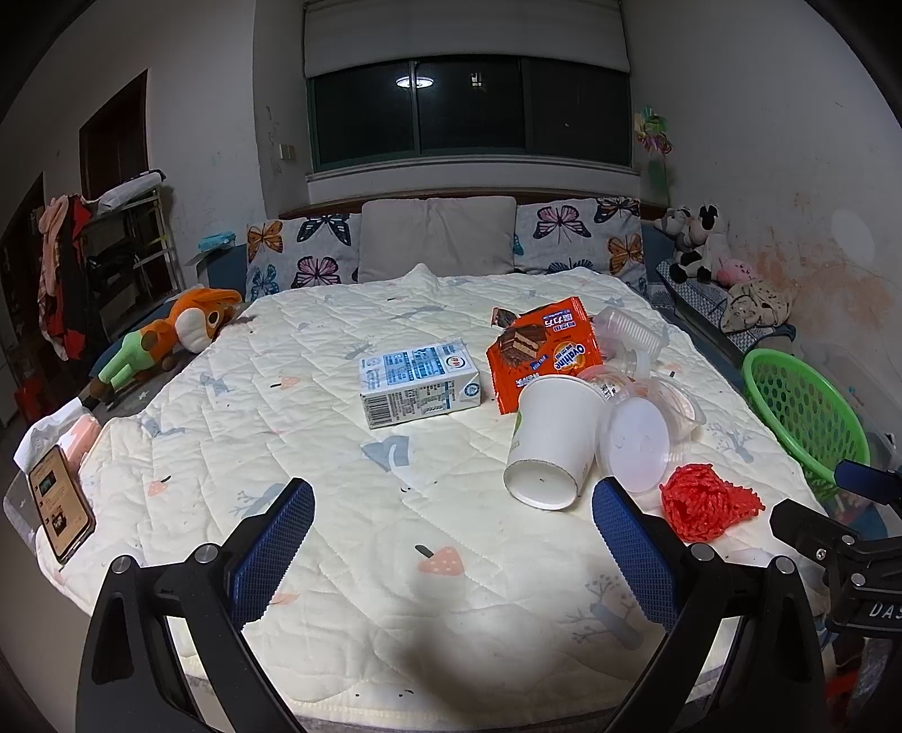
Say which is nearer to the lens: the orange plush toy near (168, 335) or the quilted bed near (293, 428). the quilted bed
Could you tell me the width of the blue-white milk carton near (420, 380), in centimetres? 7.1 centimetres
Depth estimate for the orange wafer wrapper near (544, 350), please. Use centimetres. 32.1 centimetres
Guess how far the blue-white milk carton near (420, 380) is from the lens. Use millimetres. 300 millimetres
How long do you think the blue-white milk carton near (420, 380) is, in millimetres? 105 millimetres
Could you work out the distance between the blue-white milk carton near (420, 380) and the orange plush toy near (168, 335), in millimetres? 473 millimetres
